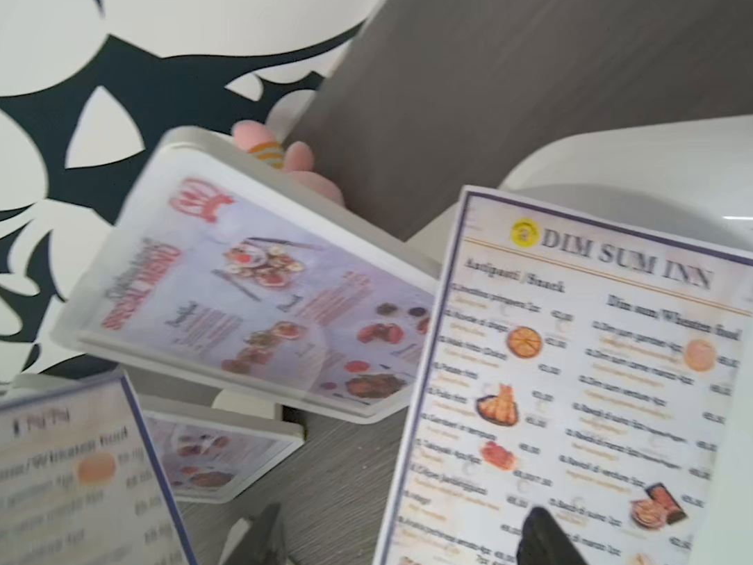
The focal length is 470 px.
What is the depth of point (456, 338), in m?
0.22
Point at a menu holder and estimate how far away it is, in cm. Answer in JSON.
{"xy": [242, 285], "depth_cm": 21.8}
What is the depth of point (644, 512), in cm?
22.0
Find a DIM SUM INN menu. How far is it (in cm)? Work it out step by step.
Position in the image: (570, 404)
Endpoints: (410, 409), (711, 481)
Size in the image = √((711 - 410)² + (481 - 409)²) = 309 px
Real size ≈ 14.1 cm
Depth = focal length · real size / size in the image = 470 · 14.1 / 309 = 21.4 cm
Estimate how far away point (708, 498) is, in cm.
21.2
